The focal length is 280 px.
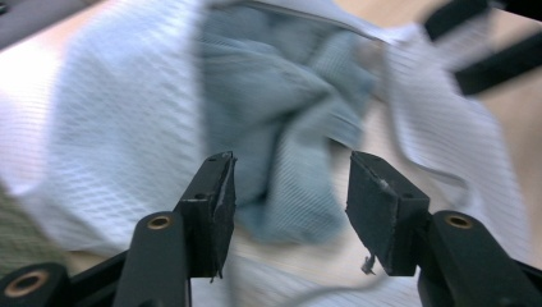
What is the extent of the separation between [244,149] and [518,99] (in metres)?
0.257

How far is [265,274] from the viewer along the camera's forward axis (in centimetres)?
18.1

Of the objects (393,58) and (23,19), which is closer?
(393,58)

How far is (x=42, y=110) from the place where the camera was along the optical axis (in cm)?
27.3

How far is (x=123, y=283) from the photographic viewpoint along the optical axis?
49mm

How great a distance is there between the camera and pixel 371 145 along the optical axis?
235 millimetres

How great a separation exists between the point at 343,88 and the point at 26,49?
376mm

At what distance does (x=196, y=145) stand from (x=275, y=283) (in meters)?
0.104

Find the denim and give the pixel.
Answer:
[281, 109]

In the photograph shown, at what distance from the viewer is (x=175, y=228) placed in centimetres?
6.3

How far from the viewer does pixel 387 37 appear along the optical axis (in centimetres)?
28.3

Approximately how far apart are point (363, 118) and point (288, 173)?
0.098 meters

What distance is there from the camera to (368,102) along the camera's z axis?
0.255 meters

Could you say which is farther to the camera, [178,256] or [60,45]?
[60,45]

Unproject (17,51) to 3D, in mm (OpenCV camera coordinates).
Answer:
(-303, -122, 330)

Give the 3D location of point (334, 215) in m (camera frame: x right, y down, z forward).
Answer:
(0.044, 0.043, 0.192)

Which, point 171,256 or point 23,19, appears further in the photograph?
point 23,19

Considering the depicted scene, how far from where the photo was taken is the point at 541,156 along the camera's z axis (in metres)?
0.218
